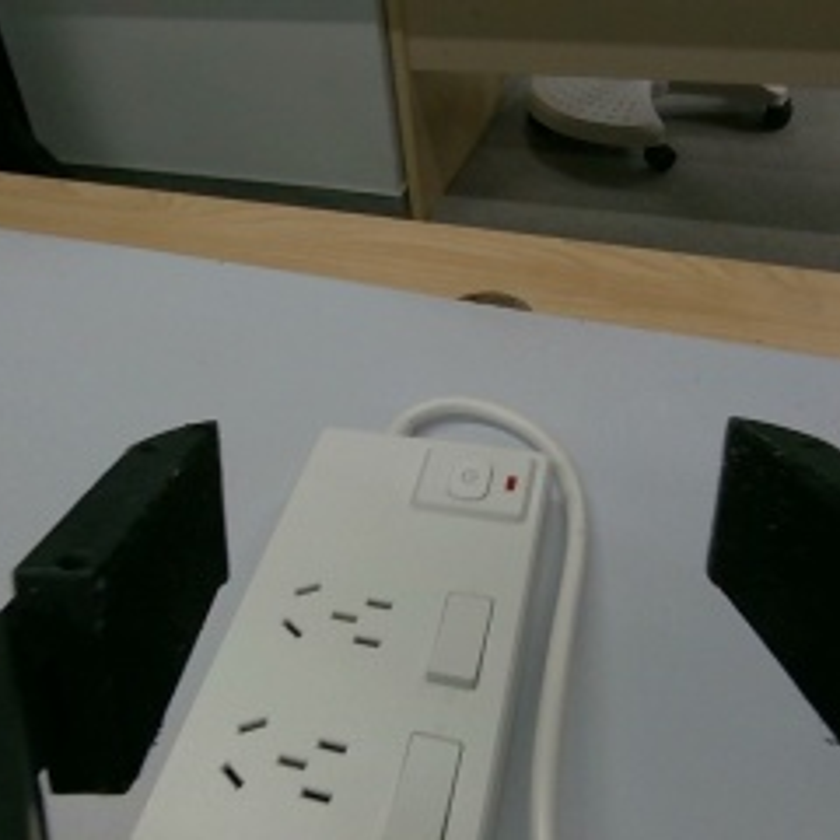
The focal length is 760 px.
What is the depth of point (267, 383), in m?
0.35
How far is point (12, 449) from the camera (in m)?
0.33
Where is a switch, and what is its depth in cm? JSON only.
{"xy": [453, 663], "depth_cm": 21.2}
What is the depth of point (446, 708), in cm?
20.4
